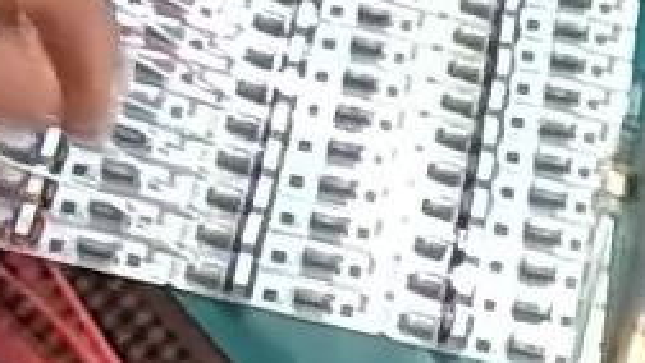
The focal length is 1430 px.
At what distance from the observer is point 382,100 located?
21.08 inches

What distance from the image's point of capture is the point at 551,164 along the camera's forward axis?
532mm

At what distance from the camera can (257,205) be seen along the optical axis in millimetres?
509

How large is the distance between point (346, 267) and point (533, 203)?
0.075m

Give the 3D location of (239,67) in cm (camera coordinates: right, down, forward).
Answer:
(-3.1, -4.3, 53.5)

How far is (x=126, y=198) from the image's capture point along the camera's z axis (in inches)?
19.84

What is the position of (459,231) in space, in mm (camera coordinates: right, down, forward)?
(49, 18, 518)

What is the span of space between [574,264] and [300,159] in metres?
0.105

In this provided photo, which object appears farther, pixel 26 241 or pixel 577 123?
pixel 577 123

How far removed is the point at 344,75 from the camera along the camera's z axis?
0.538m

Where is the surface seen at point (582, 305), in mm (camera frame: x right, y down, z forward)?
(92, 44, 509)

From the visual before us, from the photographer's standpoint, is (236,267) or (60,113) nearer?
(60,113)

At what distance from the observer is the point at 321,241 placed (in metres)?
0.508

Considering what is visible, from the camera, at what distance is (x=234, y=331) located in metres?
0.494

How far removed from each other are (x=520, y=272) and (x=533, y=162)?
4.5 cm

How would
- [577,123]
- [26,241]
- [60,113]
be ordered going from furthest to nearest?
[577,123] > [26,241] > [60,113]

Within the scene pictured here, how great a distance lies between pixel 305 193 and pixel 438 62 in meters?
0.078

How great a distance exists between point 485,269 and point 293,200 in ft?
0.237

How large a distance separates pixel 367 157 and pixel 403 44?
2.02 inches

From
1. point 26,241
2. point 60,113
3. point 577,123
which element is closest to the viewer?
point 60,113

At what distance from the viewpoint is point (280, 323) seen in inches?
19.44

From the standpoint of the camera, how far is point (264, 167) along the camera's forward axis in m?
0.517
